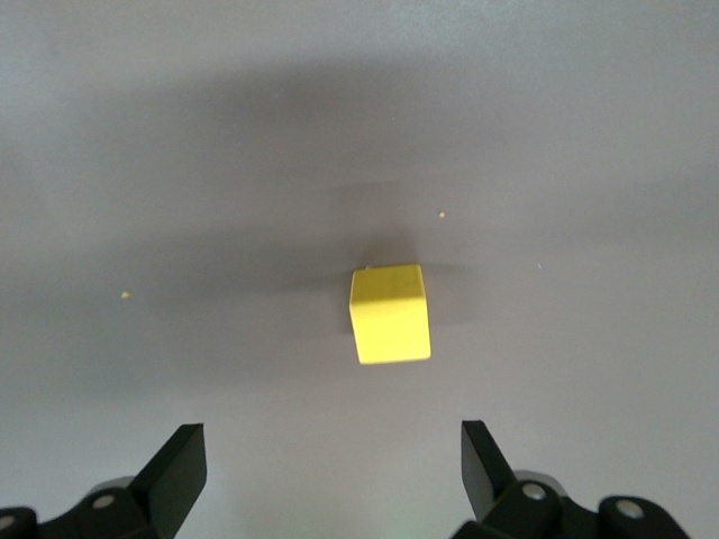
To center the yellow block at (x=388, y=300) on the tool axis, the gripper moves 2.8 cm to the right and 2.8 cm up.
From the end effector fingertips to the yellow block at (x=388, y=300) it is 12.3 cm.
